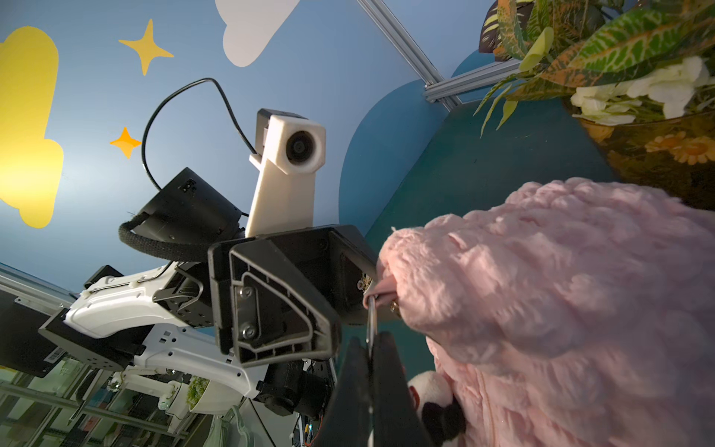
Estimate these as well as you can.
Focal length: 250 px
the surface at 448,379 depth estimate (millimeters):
125
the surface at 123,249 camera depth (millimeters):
657
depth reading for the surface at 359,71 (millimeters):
731
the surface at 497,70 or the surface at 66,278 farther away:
surface at 66,278
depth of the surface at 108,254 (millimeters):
650
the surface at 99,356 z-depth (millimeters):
345
